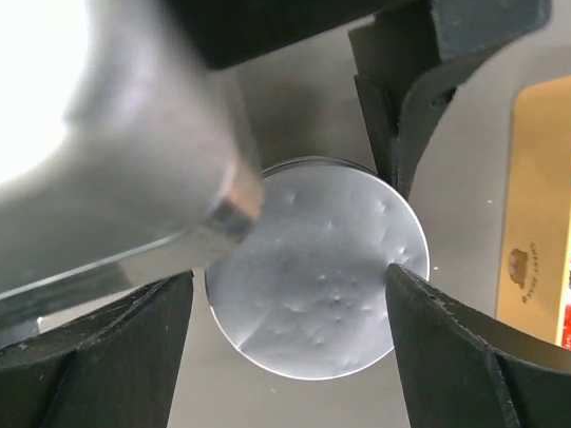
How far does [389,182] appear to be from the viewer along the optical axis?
15.7 cm

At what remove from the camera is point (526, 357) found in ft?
0.236

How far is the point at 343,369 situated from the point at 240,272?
5.4cm

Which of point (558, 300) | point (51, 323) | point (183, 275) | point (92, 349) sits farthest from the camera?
point (51, 323)

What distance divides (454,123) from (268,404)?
182 millimetres

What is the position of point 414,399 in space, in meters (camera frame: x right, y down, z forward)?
(0.036, 0.052, 0.114)

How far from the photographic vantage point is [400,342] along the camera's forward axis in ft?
0.424

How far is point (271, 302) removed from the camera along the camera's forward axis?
0.484 feet

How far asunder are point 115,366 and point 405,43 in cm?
9.3

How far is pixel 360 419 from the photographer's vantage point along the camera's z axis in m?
0.232

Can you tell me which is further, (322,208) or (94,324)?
(322,208)

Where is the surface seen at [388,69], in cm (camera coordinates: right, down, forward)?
(2.8, -3.9, 11.1)

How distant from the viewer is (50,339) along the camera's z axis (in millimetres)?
83

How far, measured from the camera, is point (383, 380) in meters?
0.229

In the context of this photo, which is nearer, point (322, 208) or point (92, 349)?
point (92, 349)

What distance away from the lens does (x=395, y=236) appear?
0.146 meters

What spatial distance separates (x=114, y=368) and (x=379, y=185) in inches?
3.89

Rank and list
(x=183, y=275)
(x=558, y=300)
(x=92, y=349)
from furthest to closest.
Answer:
(x=558, y=300) > (x=183, y=275) > (x=92, y=349)

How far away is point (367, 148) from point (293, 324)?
10.4cm

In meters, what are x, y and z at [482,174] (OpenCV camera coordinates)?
(0.105, -0.021, 0.216)

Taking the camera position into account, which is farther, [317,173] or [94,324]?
[317,173]

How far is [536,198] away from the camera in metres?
0.193

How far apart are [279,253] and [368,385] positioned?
128mm
